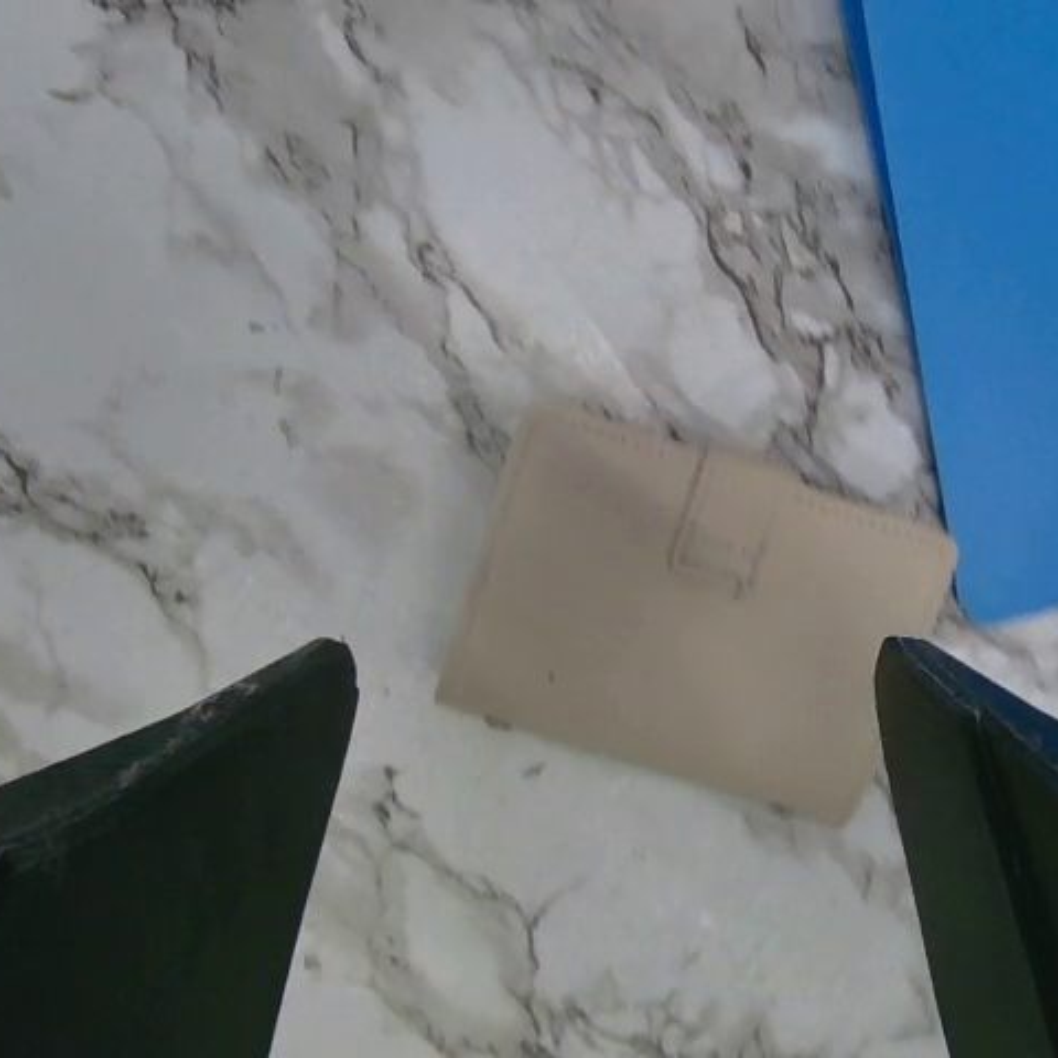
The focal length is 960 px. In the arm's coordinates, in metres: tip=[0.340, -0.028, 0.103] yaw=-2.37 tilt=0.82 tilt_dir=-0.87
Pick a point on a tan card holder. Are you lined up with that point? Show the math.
Tan card holder: pixel (693, 596)
Where the gripper would land if it went straight down: (604, 608)
Error right in the picture ≈ 0.019 m
Error up in the picture ≈ 0.002 m
Picture right, in the arm's axes = (cos(yaw), sin(yaw)) = (cos(-2.37), sin(-2.37)) = (-0.717, -0.697)
Picture up, in the arm's axes = (-sin(yaw), cos(yaw)) = (0.697, -0.717)
Move = error right * picture right + error up * picture up = 0.019 * (-0.717, -0.697) + 0.002 * (0.697, -0.717) = (-0.012, -0.015) m
New position = tip + move = (0.340, -0.028) + (-0.012, -0.015) = (0.328, -0.043) m
Distance to move = sqrt((-0.012)^2 + (-0.015)^2) = 0.019 m
Lined up (within 0.02 m)? 0.019 < 0.02, so yes
